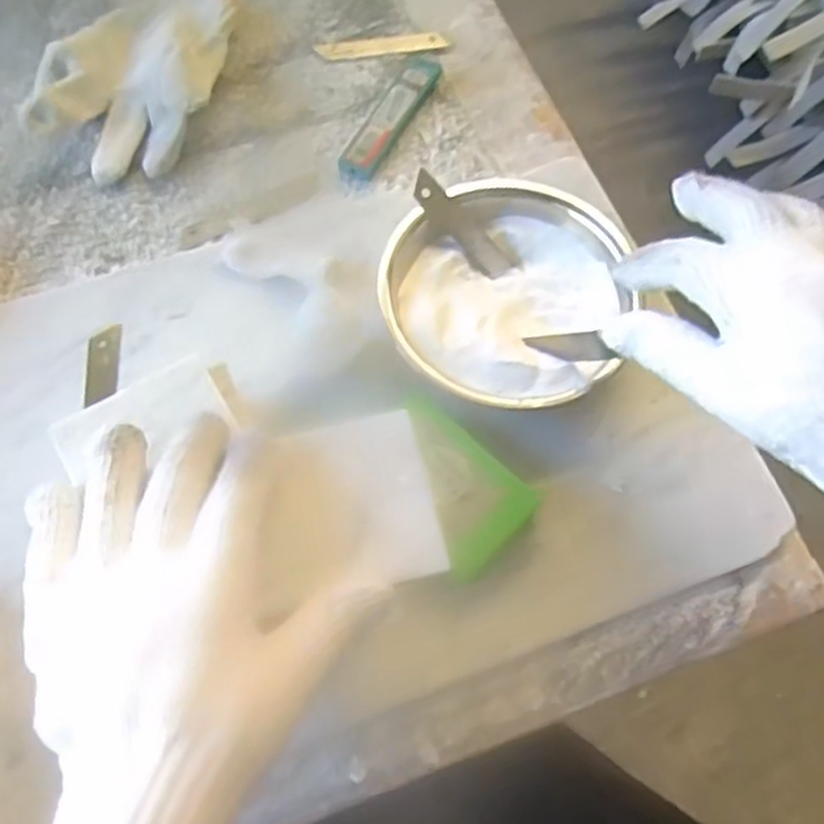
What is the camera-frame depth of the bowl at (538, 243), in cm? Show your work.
Edges: (377, 297), (637, 297)
Real size across the view ≈ 15.8 cm
Size in the image = 637 − 377 = 260 px
Focal length ≈ 790 px
Depth = focal length × real size / size in the image = 790 × 15.8 / 260 = 48.0 cm
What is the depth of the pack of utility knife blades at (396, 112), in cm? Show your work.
Edges: (431, 58), (345, 182)
Real size across the view ≈ 10.7 cm
Size in the image = √((431 − 345)² + (182 − 58)²) = 151 px
Depth = focal length × real size / size in the image = 790 × 10.7 / 151 = 56.0 cm
